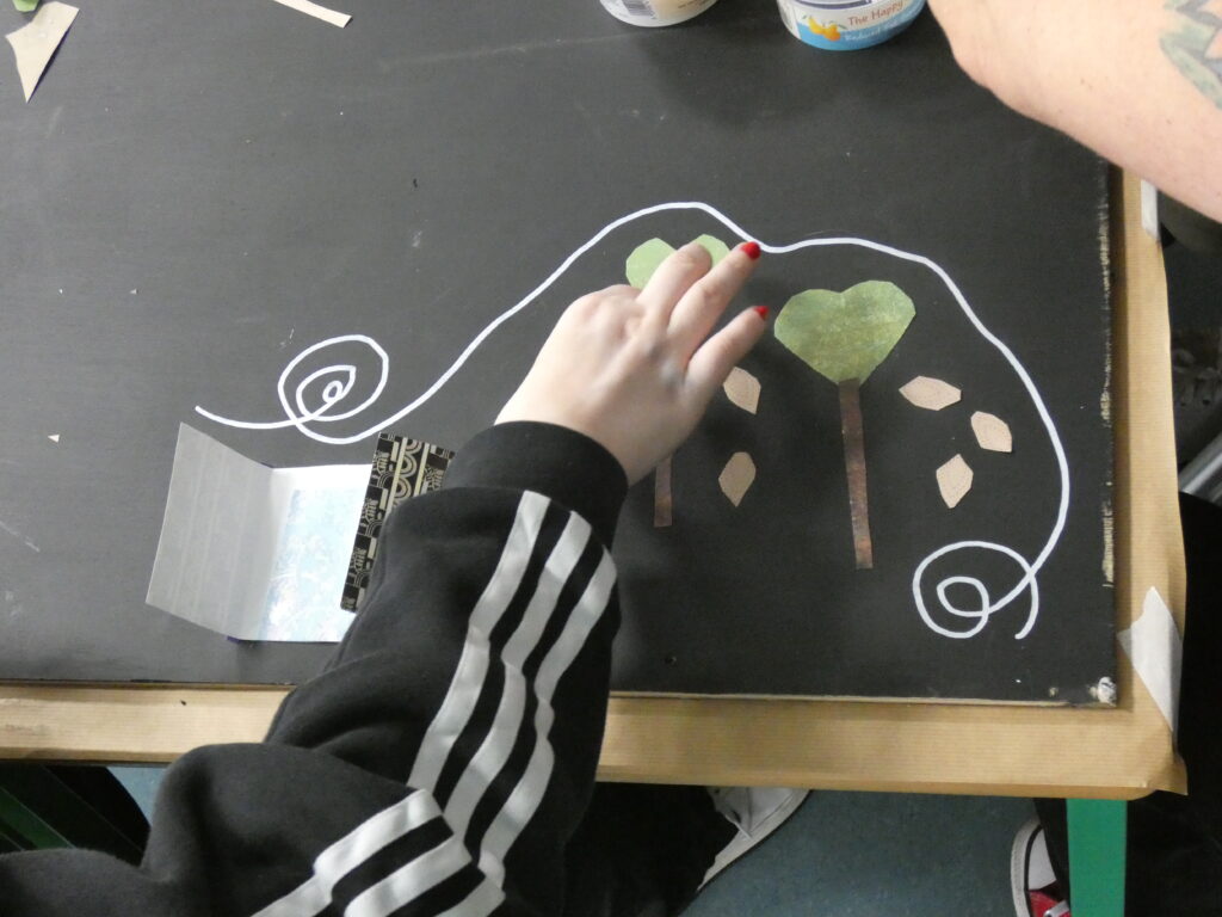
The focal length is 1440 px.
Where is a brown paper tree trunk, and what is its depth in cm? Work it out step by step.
Pixel: (856, 469)
Edge pixels: (849, 382), (863, 567)
Apparent size = sqrt((863 - 849)**2 + (567 - 382)**2) = 186 px
Actual size ~ 11.1 cm
Depth = focal length * actual size / apparent size = 1440 * 11.1 / 186 = 85.9 cm
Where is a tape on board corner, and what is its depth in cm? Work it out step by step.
Pixel: (1156, 654)
Edge pixels: (1147, 592), (1172, 733)
Apparent size = sqrt((1172 - 1147)**2 + (733 - 592)**2) = 143 px
Actual size ~ 8.0 cm
Depth = focal length * actual size / apparent size = 1440 * 8.0 / 143 = 80.6 cm
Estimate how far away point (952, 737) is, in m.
0.824
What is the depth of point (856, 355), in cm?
88.1
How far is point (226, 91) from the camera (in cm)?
105.7
